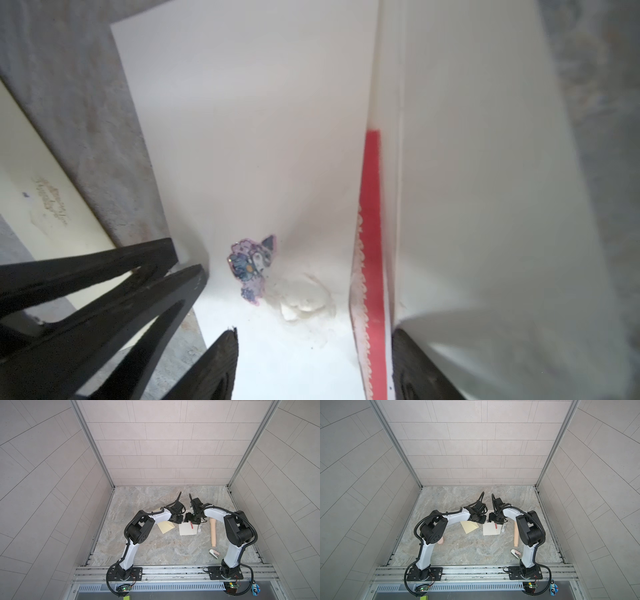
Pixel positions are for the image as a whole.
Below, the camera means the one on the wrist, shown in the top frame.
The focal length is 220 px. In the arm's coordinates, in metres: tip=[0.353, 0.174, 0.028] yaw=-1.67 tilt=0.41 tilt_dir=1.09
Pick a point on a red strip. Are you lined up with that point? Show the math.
Red strip: at (372, 214)
Going straight down, the gripper lands at: (317, 319)
Gap right in the picture ≈ 0.021 m
Gap up in the picture ≈ 0.051 m
Picture right, in the arm's axes = (cos(yaw), sin(yaw)) = (cos(-1.67), sin(-1.67)) = (-0.099, -0.995)
Picture up, in the arm's axes = (-sin(yaw), cos(yaw)) = (0.995, -0.099)
Move = gap right × picture right + gap up × picture up = 0.021 × (-0.099, -0.995) + 0.051 × (0.995, -0.099) = (0.049, -0.026) m
New position = tip + move = (0.353, 0.174) + (0.049, -0.026) = (0.402, 0.148) m
Distance to move = √(0.049² + (-0.026)²) = 0.055 m
Lined up (within 0.02 m)? 0.055 ≥ 0.02, so no
